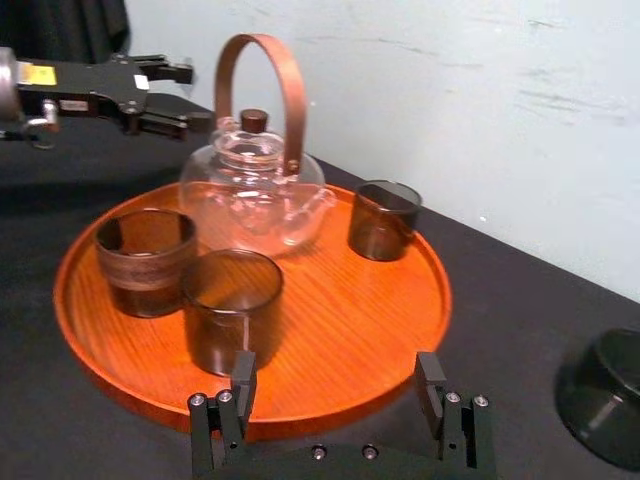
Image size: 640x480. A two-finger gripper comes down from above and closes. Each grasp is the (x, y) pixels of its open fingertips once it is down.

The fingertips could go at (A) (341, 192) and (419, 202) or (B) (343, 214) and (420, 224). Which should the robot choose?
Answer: B

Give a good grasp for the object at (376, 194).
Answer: [[340, 211], [425, 229]]

